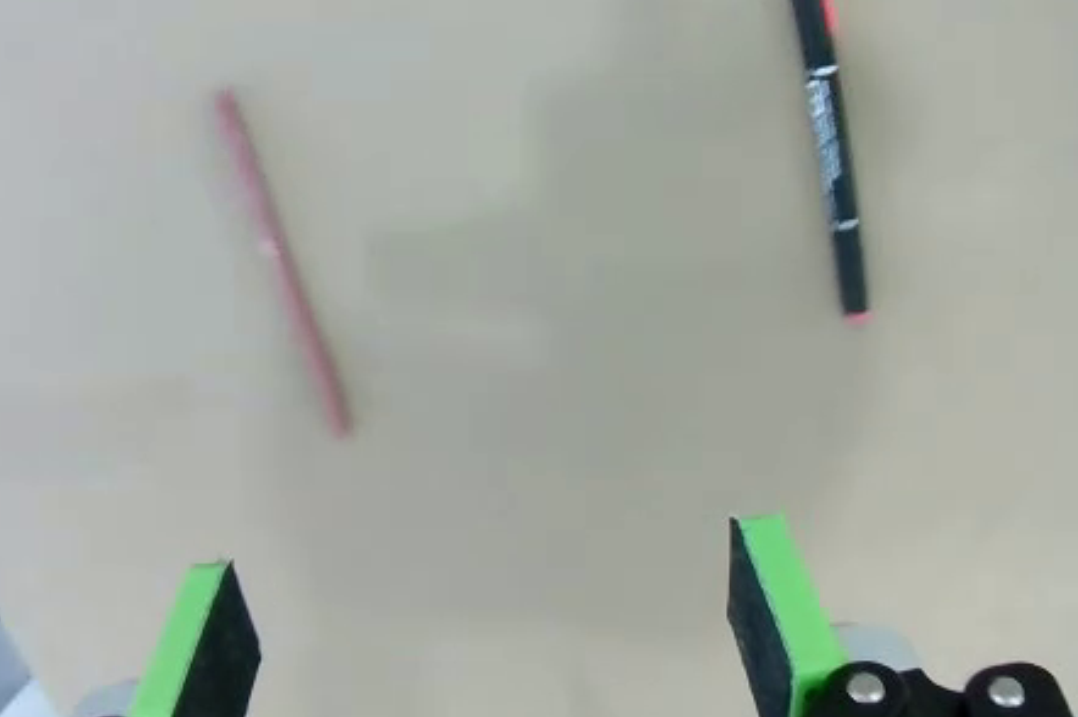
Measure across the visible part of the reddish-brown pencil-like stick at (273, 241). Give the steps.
Actual size ≈ 14.2 cm
Opposite edges: (219, 95), (345, 433)
Size in pixels = √((345 − 219)² + (433 − 95)²) = 361 px
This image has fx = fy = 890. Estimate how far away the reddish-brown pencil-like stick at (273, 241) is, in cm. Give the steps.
Depth = focal length × actual size ÷ size in pixels = 890 × 14.2 ÷ 361 = 35.0 cm
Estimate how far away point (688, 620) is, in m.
0.351
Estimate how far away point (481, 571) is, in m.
0.362
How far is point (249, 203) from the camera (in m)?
0.332
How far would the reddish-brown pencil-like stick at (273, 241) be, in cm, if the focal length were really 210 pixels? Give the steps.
Depth = focal length × actual size ÷ size in pixels = 210 × 14.2 ÷ 361 = 8.3 cm
